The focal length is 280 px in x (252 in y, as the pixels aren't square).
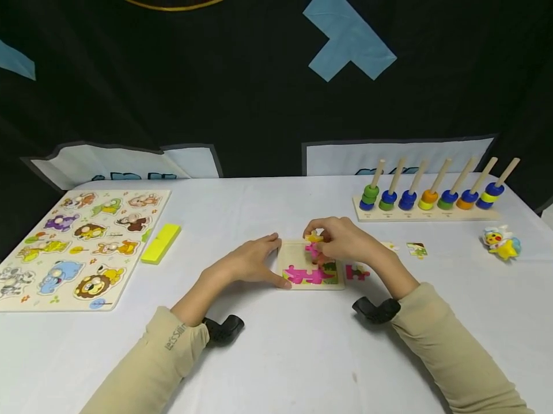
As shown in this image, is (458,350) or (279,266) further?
(279,266)

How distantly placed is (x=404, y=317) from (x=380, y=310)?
1.61 inches

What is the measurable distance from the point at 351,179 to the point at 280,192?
17.4 centimetres

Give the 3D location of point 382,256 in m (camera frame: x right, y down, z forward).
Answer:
(0.136, 0.071, 0.351)

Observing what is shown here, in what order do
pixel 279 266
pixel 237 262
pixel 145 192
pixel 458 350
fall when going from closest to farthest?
pixel 458 350 < pixel 237 262 < pixel 279 266 < pixel 145 192

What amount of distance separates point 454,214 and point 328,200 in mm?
256

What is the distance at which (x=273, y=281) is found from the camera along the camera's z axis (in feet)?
1.41

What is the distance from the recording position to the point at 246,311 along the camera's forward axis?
0.42m

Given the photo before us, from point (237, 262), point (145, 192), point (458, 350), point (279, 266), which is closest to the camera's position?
point (458, 350)

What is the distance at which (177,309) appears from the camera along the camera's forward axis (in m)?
0.35

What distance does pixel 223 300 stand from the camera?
43.7cm

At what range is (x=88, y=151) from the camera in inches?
24.47

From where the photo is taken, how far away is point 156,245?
51.7cm

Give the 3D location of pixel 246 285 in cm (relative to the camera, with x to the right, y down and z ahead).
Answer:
(-4.8, 14.1, 45.5)

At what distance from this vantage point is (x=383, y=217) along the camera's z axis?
0.55m

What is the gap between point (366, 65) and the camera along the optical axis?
45.7 centimetres

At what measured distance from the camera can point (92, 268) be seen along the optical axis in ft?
1.60

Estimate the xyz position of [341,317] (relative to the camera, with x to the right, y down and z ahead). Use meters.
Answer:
(0.096, 0.182, 0.407)

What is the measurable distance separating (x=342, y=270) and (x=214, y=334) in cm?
22.4

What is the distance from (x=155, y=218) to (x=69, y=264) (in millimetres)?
156

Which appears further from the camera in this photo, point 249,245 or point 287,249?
point 287,249

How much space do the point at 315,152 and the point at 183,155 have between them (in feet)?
0.95
